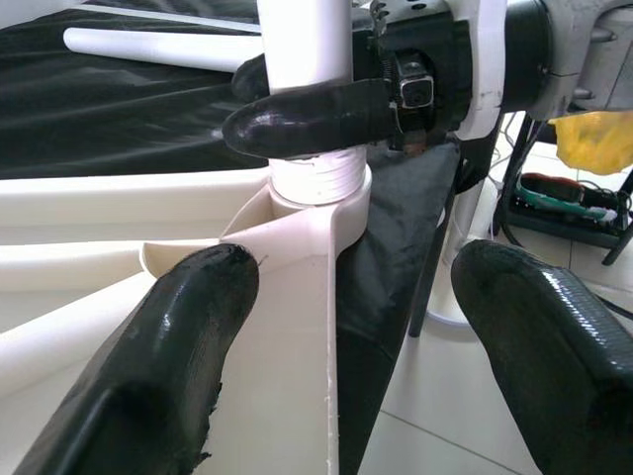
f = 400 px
Of the pair the corner socket at 316,189 and point 286,102, the one farther out is the corner socket at 316,189.
Of the pair point 199,228 and point 360,372, the one farther out is point 199,228.
Of the pair point 123,188 and point 556,301, the one farther out is point 123,188.
Of the pair point 504,69 and point 598,200, the one farther out is point 598,200.
